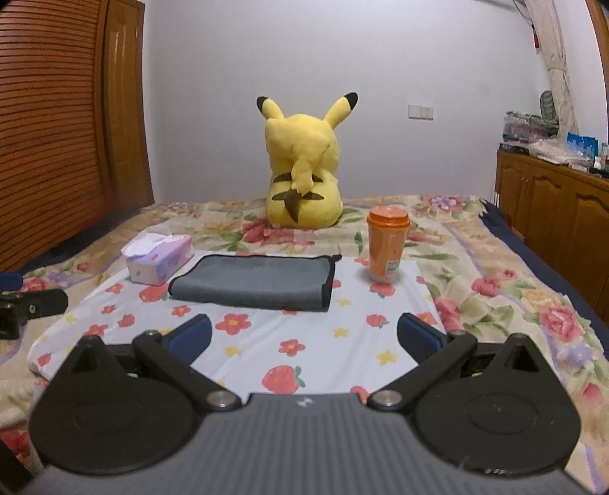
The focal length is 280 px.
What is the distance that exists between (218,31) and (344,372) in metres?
2.110

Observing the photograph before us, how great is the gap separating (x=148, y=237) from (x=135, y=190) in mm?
1526

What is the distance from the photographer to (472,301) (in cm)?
46.6

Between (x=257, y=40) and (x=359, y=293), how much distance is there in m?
1.804

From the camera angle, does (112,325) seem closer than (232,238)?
Yes

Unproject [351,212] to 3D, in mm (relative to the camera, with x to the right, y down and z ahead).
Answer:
(157, -136, 984)

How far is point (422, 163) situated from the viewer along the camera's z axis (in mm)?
1692

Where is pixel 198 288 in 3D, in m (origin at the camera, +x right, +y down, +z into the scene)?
(-0.197, 0.069, 0.483)

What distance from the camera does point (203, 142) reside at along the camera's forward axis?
1.798 m

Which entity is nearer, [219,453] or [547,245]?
[219,453]

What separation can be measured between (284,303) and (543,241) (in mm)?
1448

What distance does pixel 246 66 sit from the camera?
155.0 centimetres

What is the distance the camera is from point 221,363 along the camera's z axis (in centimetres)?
34.4

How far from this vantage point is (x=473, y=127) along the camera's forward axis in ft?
4.979

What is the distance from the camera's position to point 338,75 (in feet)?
5.011

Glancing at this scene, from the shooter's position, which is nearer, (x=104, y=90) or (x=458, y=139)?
(x=104, y=90)

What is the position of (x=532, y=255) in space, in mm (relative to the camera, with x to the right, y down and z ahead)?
(660, 14, 632)

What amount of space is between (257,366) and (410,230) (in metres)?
0.649

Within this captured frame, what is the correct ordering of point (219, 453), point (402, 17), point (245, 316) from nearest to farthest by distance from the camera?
point (219, 453)
point (245, 316)
point (402, 17)

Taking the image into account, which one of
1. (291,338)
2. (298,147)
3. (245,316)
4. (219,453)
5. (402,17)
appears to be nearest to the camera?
(219,453)

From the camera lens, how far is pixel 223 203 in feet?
3.817

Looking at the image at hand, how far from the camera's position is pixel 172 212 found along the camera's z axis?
1.039 metres

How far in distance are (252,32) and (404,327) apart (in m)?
2.031
